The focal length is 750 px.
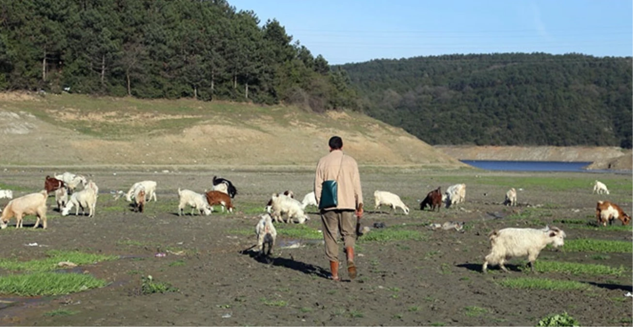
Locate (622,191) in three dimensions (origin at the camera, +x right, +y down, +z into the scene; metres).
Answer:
(18.22, 1.65, 44.69)

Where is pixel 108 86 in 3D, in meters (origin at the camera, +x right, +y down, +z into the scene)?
(-20.75, -7.70, 74.88)

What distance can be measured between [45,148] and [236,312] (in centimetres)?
4748

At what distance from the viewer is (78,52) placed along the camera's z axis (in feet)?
249

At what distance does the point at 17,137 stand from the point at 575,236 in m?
45.1

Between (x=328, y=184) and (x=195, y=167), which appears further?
(x=195, y=167)

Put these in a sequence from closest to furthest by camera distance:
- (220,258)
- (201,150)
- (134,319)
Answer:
(134,319) < (220,258) < (201,150)

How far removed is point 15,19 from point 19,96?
10885 mm

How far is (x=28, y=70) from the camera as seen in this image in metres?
68.9

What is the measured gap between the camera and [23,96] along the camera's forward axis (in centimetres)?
6625

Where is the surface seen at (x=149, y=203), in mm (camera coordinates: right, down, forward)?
(-5995, 1423, 26828)

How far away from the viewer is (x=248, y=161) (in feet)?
209

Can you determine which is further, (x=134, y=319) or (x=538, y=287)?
(x=538, y=287)

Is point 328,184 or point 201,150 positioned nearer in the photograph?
point 328,184

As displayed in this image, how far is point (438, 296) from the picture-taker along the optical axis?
428 inches

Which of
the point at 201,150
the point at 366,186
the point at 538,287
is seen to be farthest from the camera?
the point at 201,150

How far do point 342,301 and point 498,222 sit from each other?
46.1 ft

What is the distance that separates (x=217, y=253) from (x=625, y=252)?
8988 millimetres

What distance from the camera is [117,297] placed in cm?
1023

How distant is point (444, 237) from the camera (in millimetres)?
19234

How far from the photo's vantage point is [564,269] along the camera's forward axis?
1361 centimetres

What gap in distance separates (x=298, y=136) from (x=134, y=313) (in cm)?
6491

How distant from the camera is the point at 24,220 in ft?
66.9
